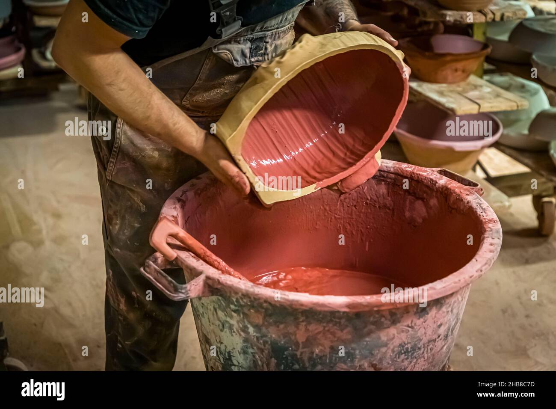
camera to the pink bowl near <437, 127> distance pls
2.74 metres.
I need to know which is nearer the camera, the terracotta bowl near <445, 137> or point <281, 99>.
I'd say point <281, 99>.
For this photo, is point <271, 3> or point <57, 114> closer to the camera?
Point <271, 3> is the nearer one.
If I'm looking through this camera, how far away is point <363, 144>?
1.85 metres.
Estimate the real-world distance between the terracotta bowl near <445, 137> and the pink bowl near <437, 127>.
They're about 0.04 metres apart.
Give an estimate of the distance between point <281, 99> and point <271, 3>.
approx 0.22 metres
Now find how far point <57, 114> is from point <363, 144>.
It's about 2.01 metres.
